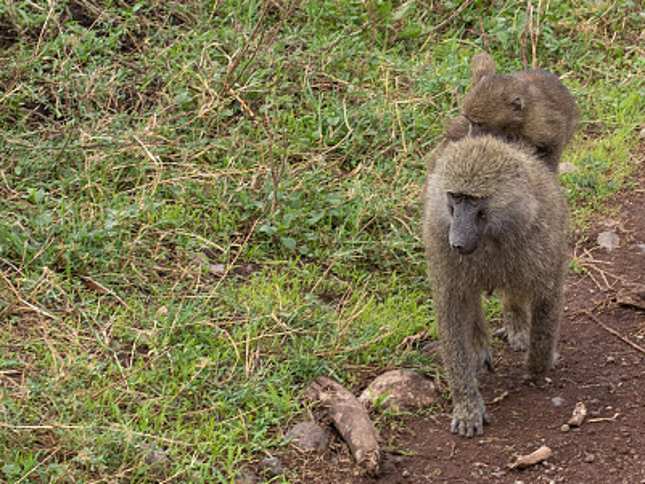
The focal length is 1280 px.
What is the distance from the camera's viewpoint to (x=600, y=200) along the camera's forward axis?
20.6 feet

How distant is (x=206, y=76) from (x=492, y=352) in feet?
6.82

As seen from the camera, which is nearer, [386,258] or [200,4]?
[386,258]

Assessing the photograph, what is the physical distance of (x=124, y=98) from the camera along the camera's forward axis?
6226mm

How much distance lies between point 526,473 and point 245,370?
3.66 ft

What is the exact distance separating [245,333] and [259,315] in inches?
5.3

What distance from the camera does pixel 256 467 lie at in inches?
180

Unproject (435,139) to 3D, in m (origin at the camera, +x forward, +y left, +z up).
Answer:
(6.40, -0.57, 0.52)

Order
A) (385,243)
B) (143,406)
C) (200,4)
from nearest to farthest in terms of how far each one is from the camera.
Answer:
1. (143,406)
2. (385,243)
3. (200,4)

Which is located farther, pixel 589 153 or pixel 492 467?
pixel 589 153

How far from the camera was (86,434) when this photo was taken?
173 inches

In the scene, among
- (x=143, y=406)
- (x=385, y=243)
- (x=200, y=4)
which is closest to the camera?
(x=143, y=406)

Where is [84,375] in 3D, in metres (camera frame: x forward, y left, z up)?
(4.70, 0.86, -0.48)

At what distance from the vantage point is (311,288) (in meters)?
5.45

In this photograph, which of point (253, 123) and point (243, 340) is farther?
point (253, 123)

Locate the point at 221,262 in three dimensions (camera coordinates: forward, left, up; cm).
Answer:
(548, 43, -9)

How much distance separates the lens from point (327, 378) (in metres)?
4.94

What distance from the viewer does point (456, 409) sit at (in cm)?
482

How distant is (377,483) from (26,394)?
126 centimetres

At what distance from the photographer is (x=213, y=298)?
5.19m

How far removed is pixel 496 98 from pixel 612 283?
0.99 meters

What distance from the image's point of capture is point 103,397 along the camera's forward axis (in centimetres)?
461

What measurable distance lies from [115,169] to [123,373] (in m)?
1.30
